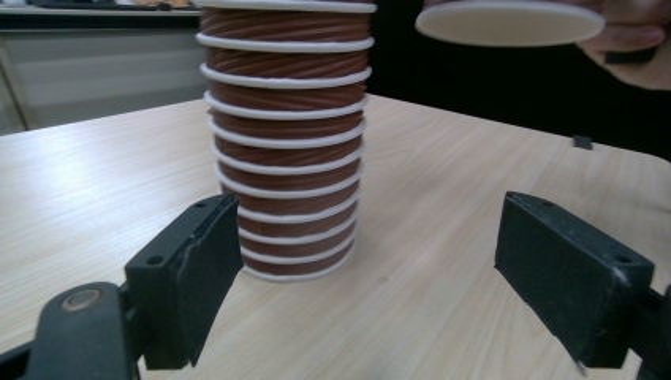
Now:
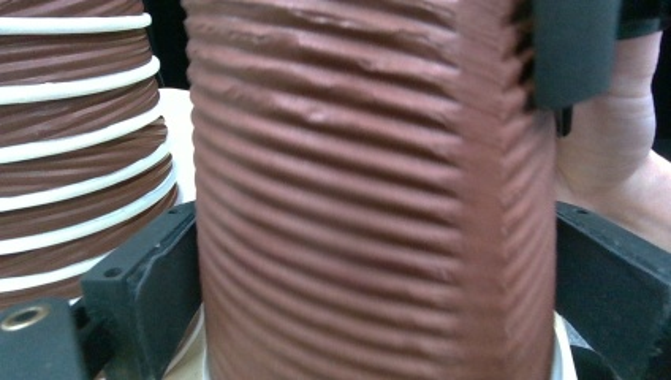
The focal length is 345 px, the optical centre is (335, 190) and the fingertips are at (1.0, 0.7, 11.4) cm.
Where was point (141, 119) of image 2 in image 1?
[359, 76]
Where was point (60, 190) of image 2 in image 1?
[318, 112]
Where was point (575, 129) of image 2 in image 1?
out of view
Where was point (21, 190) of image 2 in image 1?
[301, 108]
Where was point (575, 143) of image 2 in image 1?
out of view
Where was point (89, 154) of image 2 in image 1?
[335, 91]
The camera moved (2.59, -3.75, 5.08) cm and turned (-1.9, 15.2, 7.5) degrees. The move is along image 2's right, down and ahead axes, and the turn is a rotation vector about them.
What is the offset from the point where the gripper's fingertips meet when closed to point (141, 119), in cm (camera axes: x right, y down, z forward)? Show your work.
In image 1: (359, 76)
Lens distortion: small
Without the rotation = (359, 76) rotated by (1.9, -15.2, -7.5) degrees = (250, 64)
Parallax in x = 250 - 141 = 109 px
Pixels from centre = 250 - 335 = -85 px
Depth = (focal length * move right - pixels from centre * move ahead) / parallax = (345 * 2.59 - (-85) * 5.08) / 109 = (893.55 - (-431.8)) / 109 = 1325.35 / 109 = 12.2 cm
Right of the camera = (x - centre x) * depth / focal length = (141 - 335) * 12.2 / 345 = -6.9 cm
Down from the camera = (y - centre y) * depth / focal length = (119 - 190) * 12.2 / 345 = -2.5 cm
Offset = (right, down, depth) - fingertips = (-6.9, -2.5, 12.2) - (1.0, 0.7, 11.4) = (-7.9, -3.2, 0.8) cm
Would the fingertips close on that exact spot? no
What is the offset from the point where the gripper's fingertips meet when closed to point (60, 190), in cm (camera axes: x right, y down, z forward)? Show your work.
In image 1: (318, 112)
Lens distortion: small
Without the rotation = (318, 112) rotated by (1.9, -15.2, -7.5) degrees = (211, 105)
Parallax in x = 211 - 60 = 151 px
Pixels from centre = 211 - 335 = -124 px
Depth = (focal length * move right - pixels from centre * move ahead) / parallax = (345 * 2.59 - (-124) * 5.08) / 151 = (893.55 - (-629.92)) / 151 = 1523.47 / 151 = 10.1 cm
Right of the camera = (x - centre x) * depth / focal length = (60 - 335) * 10.1 / 345 = -8.1 cm
Down from the camera = (y - centre y) * depth / focal length = (190 - 190) * 10.1 / 345 = 0.0 cm
Offset = (right, down, depth) - fingertips = (-8.1, 0.0, 10.1) - (1.0, 0.7, 11.4) = (-9.1, -0.7, -1.3) cm
Would the fingertips close on that exact spot? no
